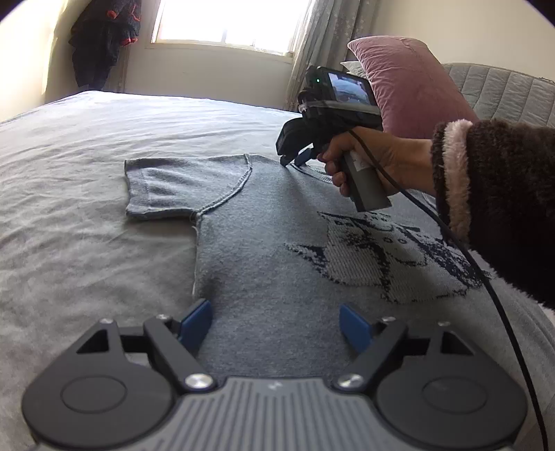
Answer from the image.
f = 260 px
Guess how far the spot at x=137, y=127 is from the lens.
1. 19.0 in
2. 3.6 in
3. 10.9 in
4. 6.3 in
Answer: 1.
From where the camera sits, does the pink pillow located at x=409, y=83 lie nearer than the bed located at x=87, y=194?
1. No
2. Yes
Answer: 1.
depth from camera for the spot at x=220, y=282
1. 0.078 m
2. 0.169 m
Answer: 2.
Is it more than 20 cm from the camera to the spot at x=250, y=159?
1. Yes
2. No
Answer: 1.
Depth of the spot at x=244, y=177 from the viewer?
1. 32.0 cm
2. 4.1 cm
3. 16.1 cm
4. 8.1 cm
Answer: 1.
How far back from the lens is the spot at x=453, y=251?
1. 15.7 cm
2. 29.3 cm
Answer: 2.
